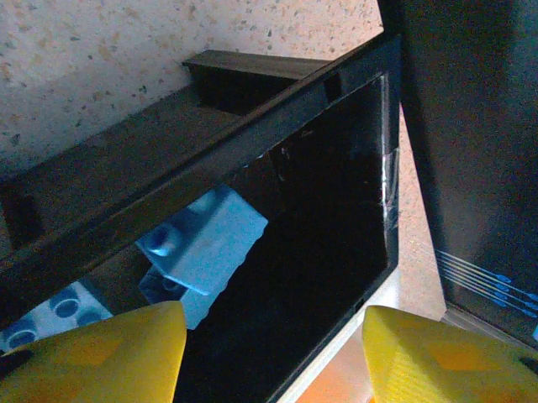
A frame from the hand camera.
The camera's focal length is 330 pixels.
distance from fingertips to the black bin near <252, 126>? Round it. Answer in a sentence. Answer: Right now, the black bin near <252, 126> is 5 centimetres from the gripper tips.
